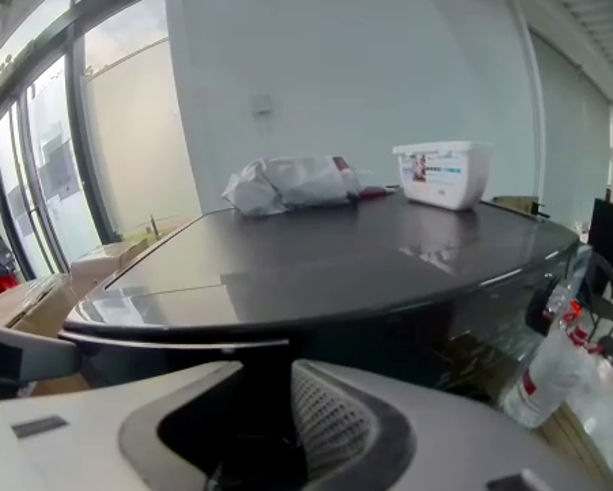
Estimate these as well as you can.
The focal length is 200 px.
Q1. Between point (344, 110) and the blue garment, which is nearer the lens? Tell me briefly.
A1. There isn't a blue garment in this view.

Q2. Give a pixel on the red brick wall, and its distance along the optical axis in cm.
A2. The camera can't see the red brick wall from here.

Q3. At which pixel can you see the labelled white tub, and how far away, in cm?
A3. (442, 176), 28.3 centimetres

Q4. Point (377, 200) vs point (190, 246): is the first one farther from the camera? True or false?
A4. true

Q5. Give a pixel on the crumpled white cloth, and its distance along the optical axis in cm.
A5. (290, 184), 35.9 centimetres

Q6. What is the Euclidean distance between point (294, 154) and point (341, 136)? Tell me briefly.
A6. Approximately 23.9 centimetres.

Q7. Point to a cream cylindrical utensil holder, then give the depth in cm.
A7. I can't tell, because I don't see any cream cylindrical utensil holder.

